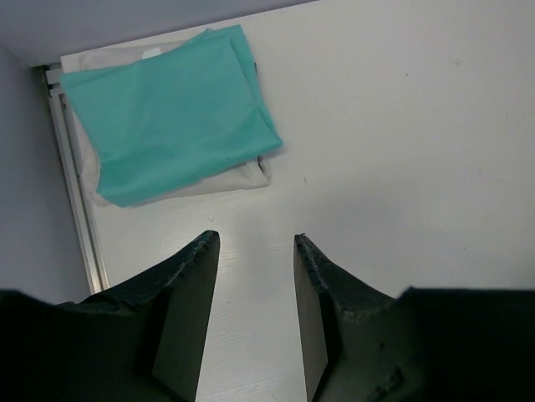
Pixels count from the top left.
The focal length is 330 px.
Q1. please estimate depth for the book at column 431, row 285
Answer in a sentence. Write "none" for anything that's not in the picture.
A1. none

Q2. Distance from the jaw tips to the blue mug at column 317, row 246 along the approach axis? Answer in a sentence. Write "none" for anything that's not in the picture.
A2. none

Q3. I need the distance from the fingertips to the folded mint t-shirt at column 167, row 126. Tell me briefly. Write "none" for anything that's not in the picture.
A3. Roughly 296mm.

